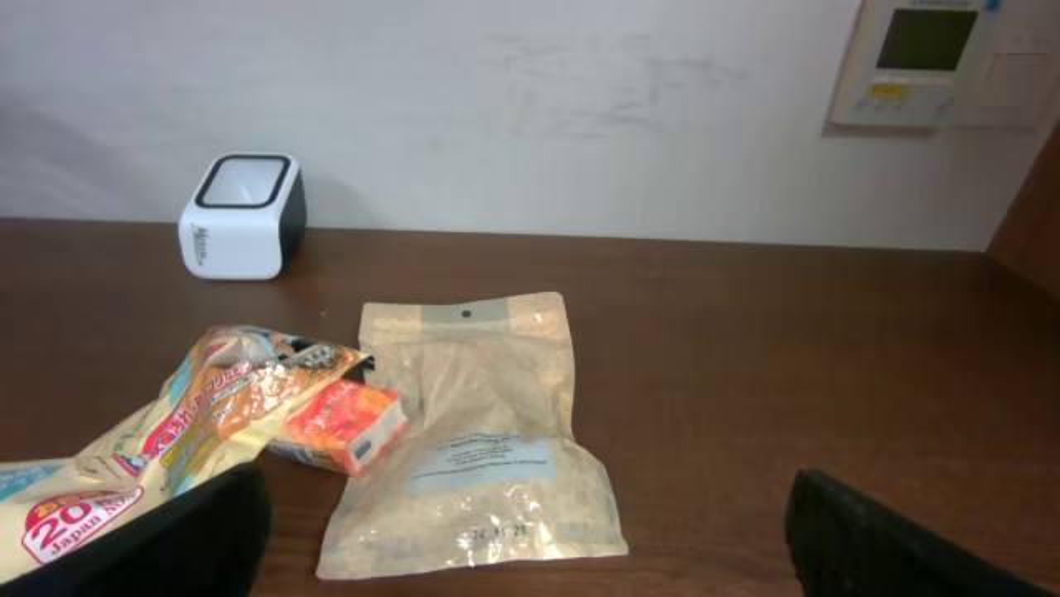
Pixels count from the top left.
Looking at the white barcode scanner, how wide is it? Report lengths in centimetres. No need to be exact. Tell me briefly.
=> Probably around 12 cm.
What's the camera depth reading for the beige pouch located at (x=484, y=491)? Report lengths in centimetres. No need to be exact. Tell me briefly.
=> Maybe 26 cm.
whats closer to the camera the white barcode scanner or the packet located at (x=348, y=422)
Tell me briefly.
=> The nearer one is the packet.
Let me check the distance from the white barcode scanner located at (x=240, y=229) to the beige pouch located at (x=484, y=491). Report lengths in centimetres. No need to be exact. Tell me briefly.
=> 36 cm or so.
